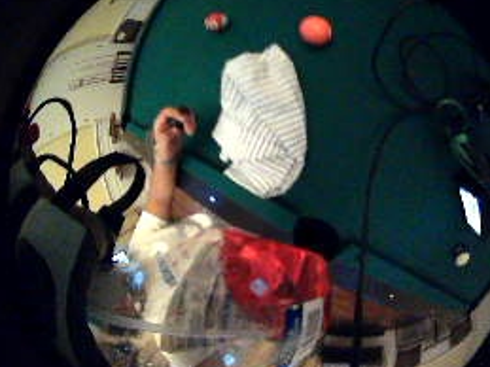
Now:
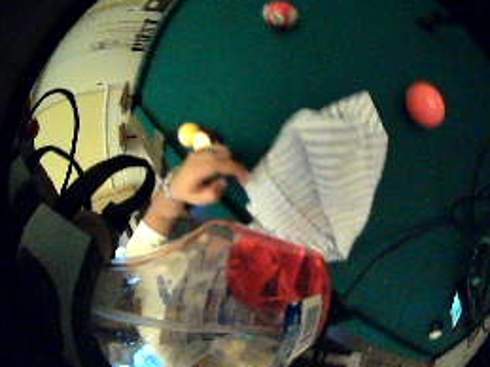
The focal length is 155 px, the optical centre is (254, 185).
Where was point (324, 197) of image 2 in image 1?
[263, 123]
